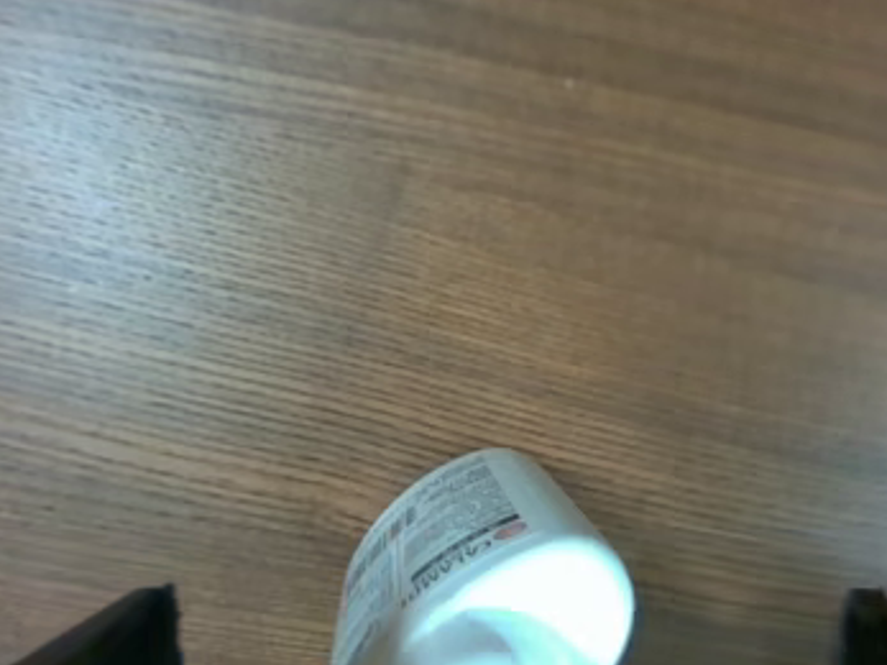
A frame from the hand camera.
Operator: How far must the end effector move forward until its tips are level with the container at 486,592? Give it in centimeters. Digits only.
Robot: 3.2
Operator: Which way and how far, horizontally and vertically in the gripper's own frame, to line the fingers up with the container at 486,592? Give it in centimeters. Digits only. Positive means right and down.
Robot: [-0.3, 2.4]
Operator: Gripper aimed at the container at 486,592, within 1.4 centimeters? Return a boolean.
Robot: False
